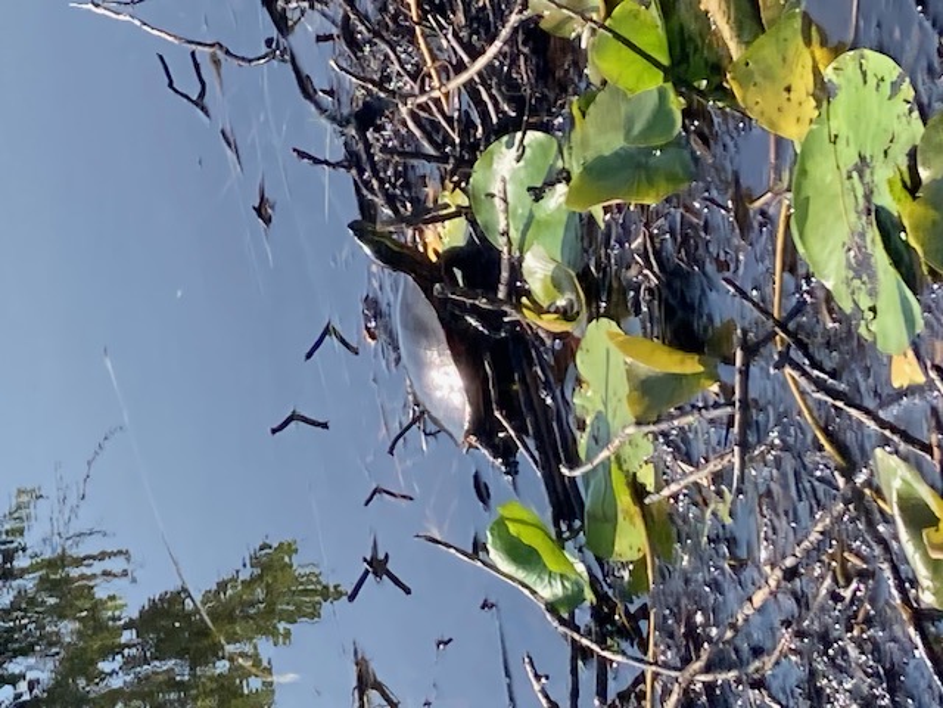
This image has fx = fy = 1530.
[request] So how far away from us is the thin twig at pixel (780,341) in this picture?
(A) 93 centimeters (B) 190 centimeters
[reply] A
[request] So how far away from us is the bare branch at pixel (649,428) in this picture?
(A) 762 centimeters (B) 380 centimeters (C) 190 centimeters (D) 95 centimeters
[reply] D
[request] So how far away from us is the large green leaf at pixel (858,192) in this picture?
(A) 53 centimeters (B) 133 centimeters (C) 211 centimeters (D) 84 centimeters
[reply] D
[request] So how far away from us is the fallen branch at pixel (553,614) in this picture?
(A) 207 centimeters (B) 103 centimeters (C) 51 centimeters
[reply] B
[request] So how far away from us is the turtle at pixel (475,362) in this picture?
(A) 64 centimeters (B) 311 centimeters (C) 109 centimeters (D) 184 centimeters
[reply] C
